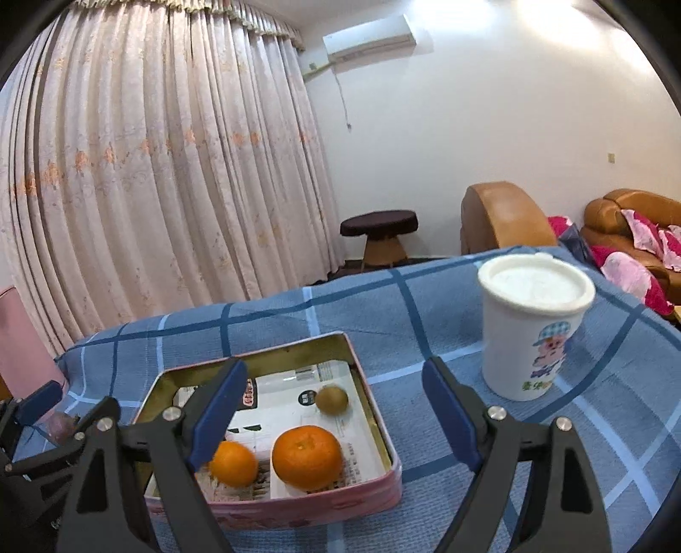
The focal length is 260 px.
Prompt: In this image, which is closer: point <269, 373> or point <520, 120>?
Response: point <269, 373>

Prompt: What distance is point <420, 488> from the camera at? (Unit: cm)
Response: 12.5

Prompt: How far is point <345, 448> from me, looking through this camera? (Unit: cm)
Response: 16.8

Prompt: What distance separates point <374, 218> from the camera? (Unit: cm)
Response: 200.8

Prompt: does the camera sit more than 50 cm from point <131, 200>
(yes/no)
Response: Yes

Prompt: Is the camera more than 100 cm away from point <284, 131>? (yes/no)
Response: Yes

